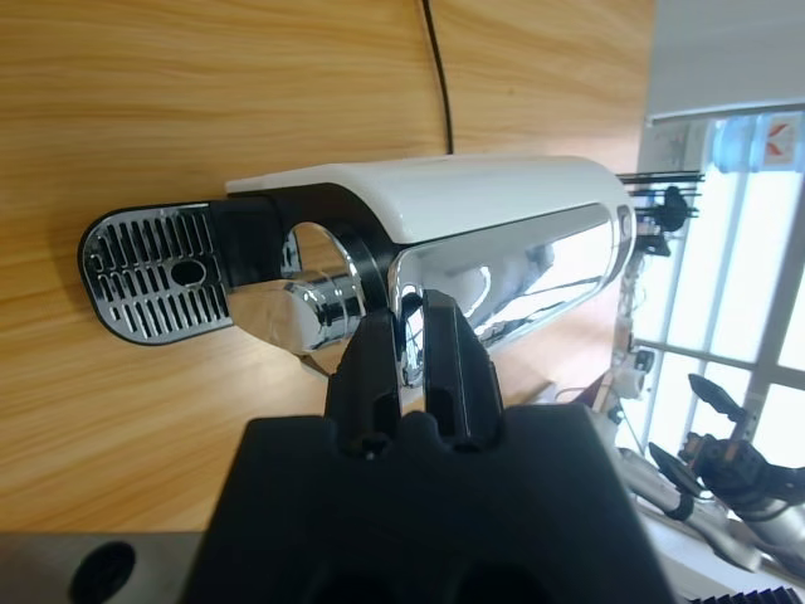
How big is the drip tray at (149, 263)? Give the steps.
Actual size ≈ 8.2 cm
Edges: (137, 209), (167, 343)
Size in the image = √((167 − 137)² + (343 − 209)²) = 137 px
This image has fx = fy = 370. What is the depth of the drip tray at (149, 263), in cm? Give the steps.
Distance from the camera = focal length × actual size ÷ size in the image = 370 × 8.2 ÷ 137 = 22.1 cm
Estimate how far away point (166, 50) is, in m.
0.222
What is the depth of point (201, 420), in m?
0.290
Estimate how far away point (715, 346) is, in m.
1.909
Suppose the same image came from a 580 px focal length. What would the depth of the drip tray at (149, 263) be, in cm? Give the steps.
Distance from the camera = focal length × actual size ÷ size in the image = 580 × 8.2 ÷ 137 = 34.7 cm
